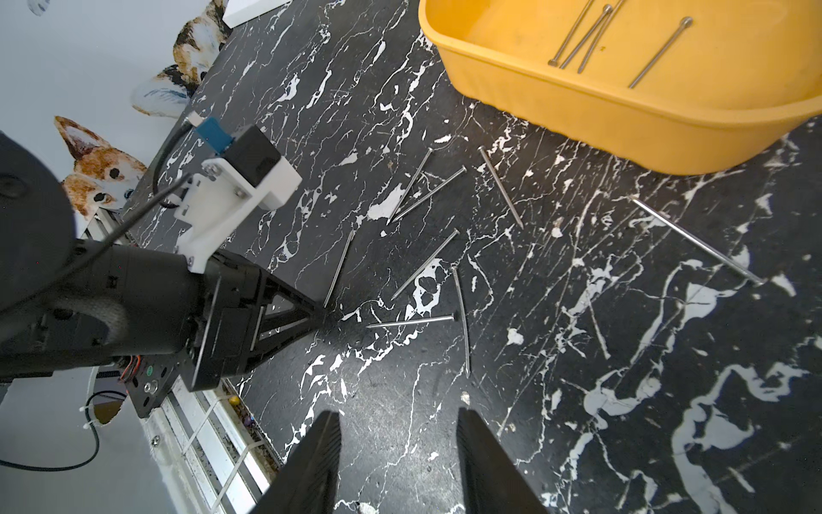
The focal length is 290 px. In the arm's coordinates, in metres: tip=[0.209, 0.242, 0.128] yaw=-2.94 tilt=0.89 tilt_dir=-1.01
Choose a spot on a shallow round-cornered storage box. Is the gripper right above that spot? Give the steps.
Shallow round-cornered storage box: at (732, 86)
Spot straight below the gripper: (468, 399)
Error right in the image: about 0.177 m
Error up in the image: about 0.173 m
Image right, in the arm's axes = (cos(yaw), sin(yaw)) = (cos(-2.94), sin(-2.94)) = (-0.980, -0.200)
Image up, in the arm's axes = (-sin(yaw), cos(yaw)) = (0.200, -0.980)
Move = error right * image right + error up * image up = 0.177 * (-0.980, -0.200) + 0.173 * (0.200, -0.980) = (-0.139, -0.205) m
Goal = tip + move = (0.209, 0.242) + (-0.139, -0.205) = (0.070, 0.037) m
Length of the move = sqrt((-0.139)^2 + (-0.205)^2) = 0.248 m
Lined up (within 0.02 m)? 0.248 >= 0.02, so no
